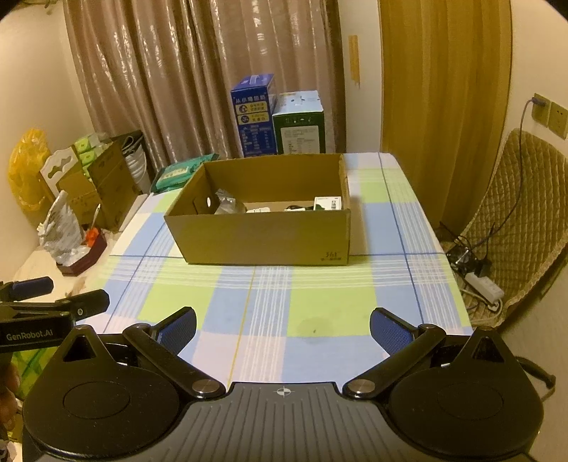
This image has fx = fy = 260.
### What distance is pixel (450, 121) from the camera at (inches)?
The camera is 26.9 inches from pixel (450, 121).

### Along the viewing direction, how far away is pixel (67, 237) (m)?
Pixel (67, 237) sits about 0.989 metres away.

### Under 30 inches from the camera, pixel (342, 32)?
No

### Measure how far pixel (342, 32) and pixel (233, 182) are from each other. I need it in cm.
Approximately 113.0 centimetres.

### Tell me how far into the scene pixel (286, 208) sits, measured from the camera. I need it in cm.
About 60.9 centimetres from the camera.

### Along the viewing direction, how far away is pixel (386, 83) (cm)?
I'd estimate 64.1 centimetres.

